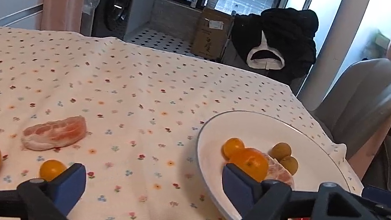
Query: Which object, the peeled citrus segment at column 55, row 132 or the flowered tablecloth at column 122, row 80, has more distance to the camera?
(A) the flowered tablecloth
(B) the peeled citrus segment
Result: (A) the flowered tablecloth
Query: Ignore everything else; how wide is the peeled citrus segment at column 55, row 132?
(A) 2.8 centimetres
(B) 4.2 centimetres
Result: (A) 2.8 centimetres
